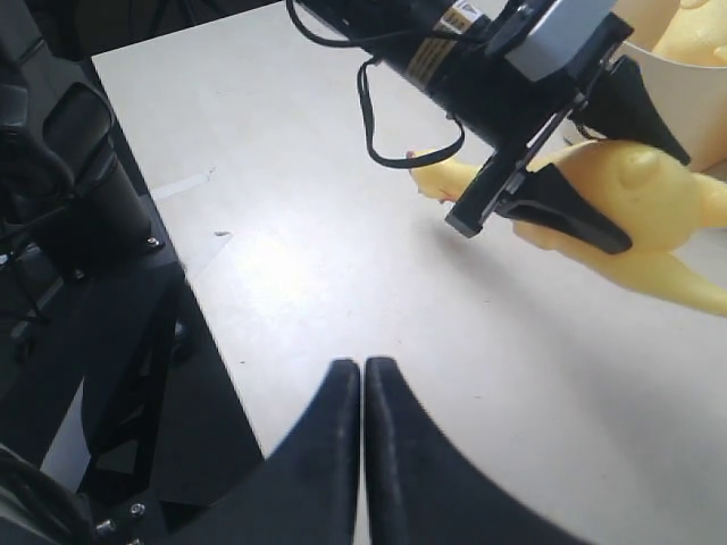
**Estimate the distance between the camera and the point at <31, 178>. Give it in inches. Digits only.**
15.9

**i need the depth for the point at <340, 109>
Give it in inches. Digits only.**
28.2

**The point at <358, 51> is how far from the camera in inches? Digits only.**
32.0

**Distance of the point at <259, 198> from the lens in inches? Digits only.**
24.1

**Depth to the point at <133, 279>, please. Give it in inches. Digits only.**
20.7

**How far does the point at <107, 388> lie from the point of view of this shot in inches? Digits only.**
18.4

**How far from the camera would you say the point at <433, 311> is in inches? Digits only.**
19.4

